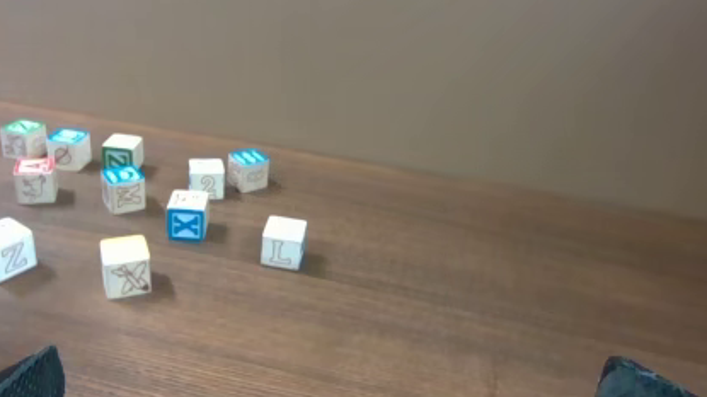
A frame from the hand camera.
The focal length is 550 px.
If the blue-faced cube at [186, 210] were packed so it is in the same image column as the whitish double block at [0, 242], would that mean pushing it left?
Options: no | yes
yes
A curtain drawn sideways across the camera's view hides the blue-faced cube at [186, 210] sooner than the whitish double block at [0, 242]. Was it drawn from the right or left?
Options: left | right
right
